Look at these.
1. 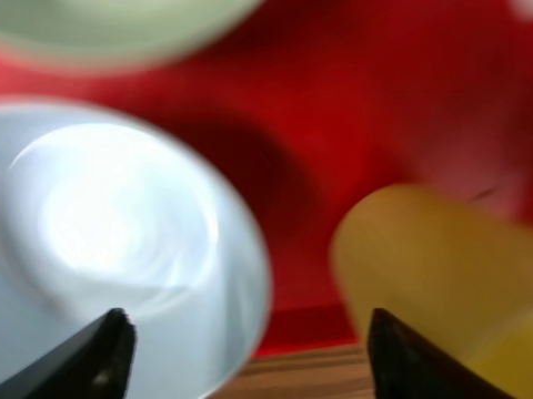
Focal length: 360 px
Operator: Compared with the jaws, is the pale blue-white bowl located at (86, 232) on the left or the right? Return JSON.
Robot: {"estimate": "left"}
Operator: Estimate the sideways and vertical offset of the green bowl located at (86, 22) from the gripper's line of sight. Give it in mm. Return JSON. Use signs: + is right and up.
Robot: {"right_mm": -55, "up_mm": 73}
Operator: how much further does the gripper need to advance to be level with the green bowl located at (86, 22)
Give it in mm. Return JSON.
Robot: {"estimate_mm": 63}
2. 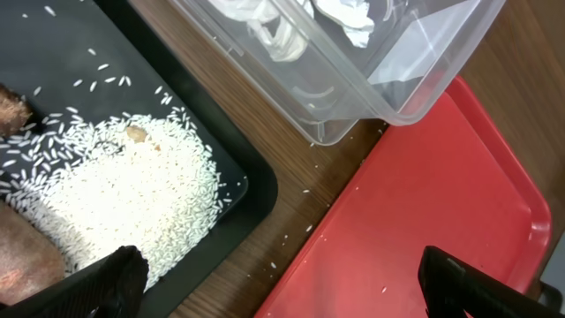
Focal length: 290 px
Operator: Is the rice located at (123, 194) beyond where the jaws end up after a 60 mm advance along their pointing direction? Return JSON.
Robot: {"estimate": true}
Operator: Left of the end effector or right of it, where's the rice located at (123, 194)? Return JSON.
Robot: {"estimate": "left"}
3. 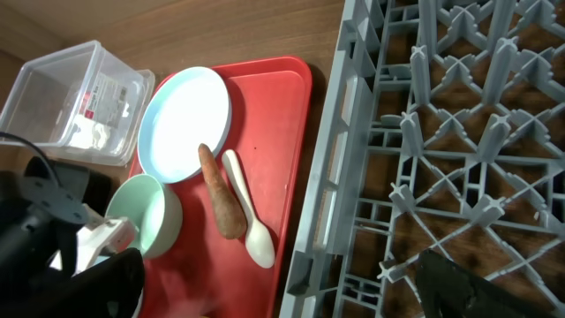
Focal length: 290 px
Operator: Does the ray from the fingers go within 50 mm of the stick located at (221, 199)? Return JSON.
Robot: {"estimate": false}
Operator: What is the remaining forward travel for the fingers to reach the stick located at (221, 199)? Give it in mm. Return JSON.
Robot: {"estimate_mm": 207}
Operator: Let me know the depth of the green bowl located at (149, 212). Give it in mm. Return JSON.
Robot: {"estimate_mm": 407}
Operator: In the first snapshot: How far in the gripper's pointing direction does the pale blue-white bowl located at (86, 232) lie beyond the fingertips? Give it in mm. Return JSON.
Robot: {"estimate_mm": 57}
